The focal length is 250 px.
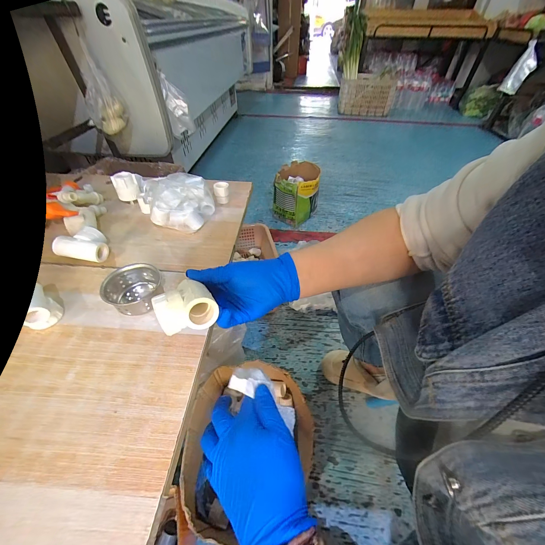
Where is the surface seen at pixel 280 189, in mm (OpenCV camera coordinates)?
(39, -406, 1203)

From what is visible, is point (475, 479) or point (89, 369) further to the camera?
point (89, 369)

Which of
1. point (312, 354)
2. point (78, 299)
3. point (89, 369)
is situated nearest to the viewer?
point (89, 369)

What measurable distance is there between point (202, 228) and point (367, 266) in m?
0.326

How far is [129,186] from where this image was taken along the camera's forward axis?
0.533m

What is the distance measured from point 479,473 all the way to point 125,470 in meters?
0.278

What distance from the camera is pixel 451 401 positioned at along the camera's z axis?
185 mm

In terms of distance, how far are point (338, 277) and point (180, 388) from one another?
8.98 inches

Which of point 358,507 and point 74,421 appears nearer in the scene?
point 74,421

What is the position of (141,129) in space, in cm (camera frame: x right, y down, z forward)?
(-56.0, -61.2, 105.6)

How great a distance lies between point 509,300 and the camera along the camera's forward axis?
168 mm

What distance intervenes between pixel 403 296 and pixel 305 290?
0.168m

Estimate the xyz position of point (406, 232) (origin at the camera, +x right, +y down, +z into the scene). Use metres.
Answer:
(0.170, -0.051, 0.312)

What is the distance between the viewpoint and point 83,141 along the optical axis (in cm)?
107.5

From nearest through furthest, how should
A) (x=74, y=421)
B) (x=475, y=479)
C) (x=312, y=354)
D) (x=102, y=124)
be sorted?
(x=475, y=479) → (x=74, y=421) → (x=312, y=354) → (x=102, y=124)

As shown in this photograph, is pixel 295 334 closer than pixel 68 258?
No

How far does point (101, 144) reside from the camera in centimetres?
111.5

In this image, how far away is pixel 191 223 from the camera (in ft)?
1.560

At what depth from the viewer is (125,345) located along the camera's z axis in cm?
31.2

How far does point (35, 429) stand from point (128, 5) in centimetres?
116.4

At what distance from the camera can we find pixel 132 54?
0.851 meters

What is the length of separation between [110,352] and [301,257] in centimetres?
26.5

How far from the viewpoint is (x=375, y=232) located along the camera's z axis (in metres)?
0.319
